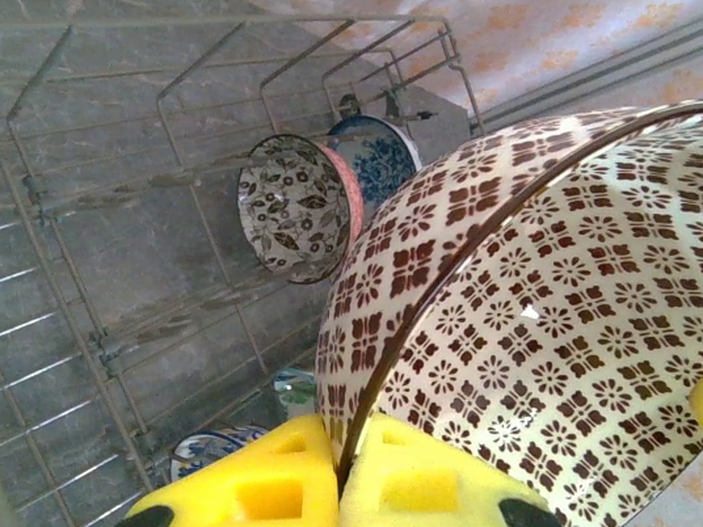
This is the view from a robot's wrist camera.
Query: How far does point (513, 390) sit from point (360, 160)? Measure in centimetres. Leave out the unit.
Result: 38.3
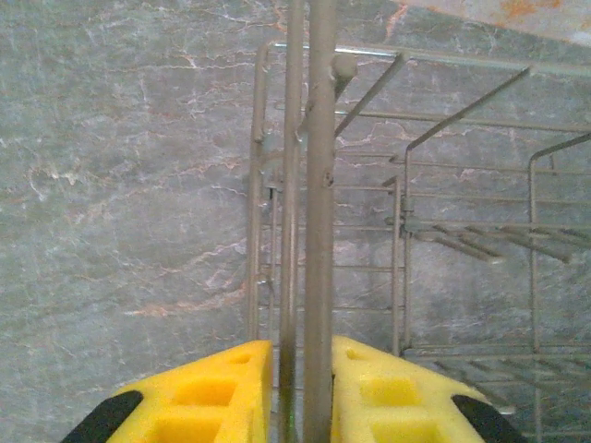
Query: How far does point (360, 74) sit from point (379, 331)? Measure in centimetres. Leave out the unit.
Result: 22.9
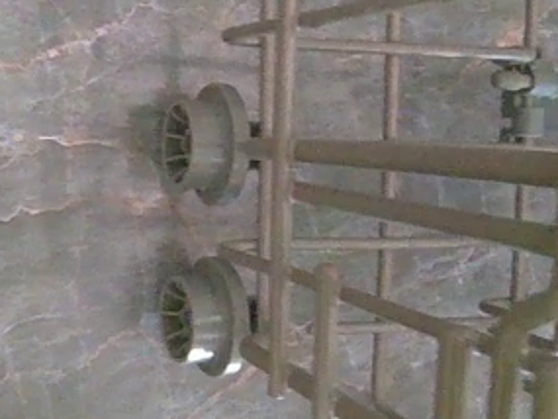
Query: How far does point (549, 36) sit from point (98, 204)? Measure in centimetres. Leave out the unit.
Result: 19.7
